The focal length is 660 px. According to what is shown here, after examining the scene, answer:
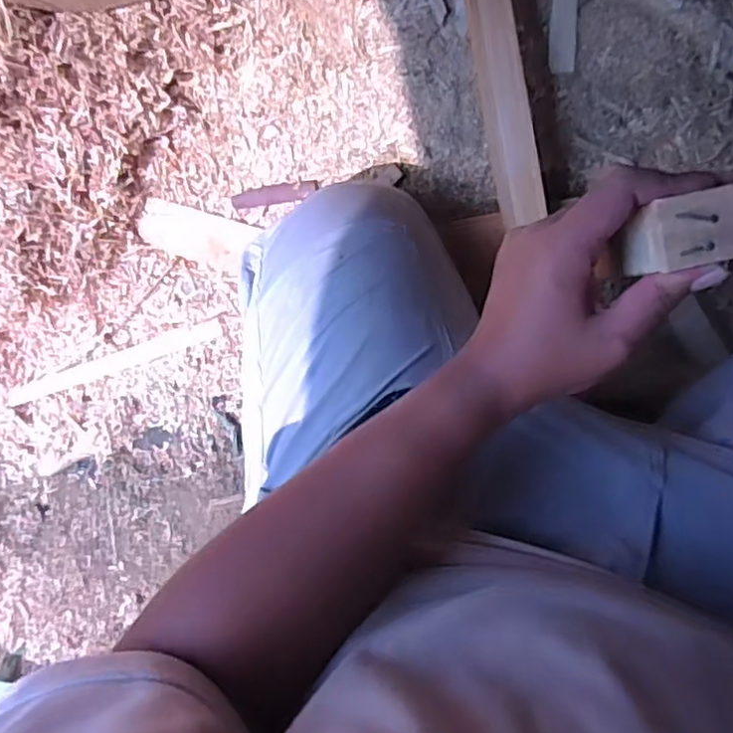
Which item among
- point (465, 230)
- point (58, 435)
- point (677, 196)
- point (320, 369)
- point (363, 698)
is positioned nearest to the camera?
point (363, 698)

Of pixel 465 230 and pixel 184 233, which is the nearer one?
pixel 465 230

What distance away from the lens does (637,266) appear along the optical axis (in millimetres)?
372

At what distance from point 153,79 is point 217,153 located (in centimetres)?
10.3

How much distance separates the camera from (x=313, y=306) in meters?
0.52

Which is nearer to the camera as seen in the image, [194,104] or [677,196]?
[677,196]

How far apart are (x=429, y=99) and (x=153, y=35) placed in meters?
0.29

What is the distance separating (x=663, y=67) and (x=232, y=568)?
0.65 m

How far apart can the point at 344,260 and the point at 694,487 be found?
305 millimetres

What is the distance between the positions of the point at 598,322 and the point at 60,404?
773 mm

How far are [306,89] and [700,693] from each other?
24.49 inches

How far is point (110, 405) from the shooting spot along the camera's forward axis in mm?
890

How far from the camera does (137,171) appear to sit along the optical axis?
2.373ft

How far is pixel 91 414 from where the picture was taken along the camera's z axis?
2.972ft

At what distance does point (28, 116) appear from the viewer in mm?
634

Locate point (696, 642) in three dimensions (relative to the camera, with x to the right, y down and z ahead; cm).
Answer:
(16.2, 13.5, 33.8)

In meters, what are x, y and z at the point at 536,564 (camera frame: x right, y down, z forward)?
(0.101, 0.117, 0.402)

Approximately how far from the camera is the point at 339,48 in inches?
26.61

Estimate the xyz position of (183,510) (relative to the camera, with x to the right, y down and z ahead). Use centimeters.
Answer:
(-24.2, 18.9, 87.9)

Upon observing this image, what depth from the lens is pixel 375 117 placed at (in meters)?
0.70

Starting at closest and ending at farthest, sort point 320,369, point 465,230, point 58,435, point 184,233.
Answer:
point 320,369 → point 465,230 → point 184,233 → point 58,435

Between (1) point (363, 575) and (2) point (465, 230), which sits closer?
(1) point (363, 575)

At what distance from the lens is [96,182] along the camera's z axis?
0.69 m
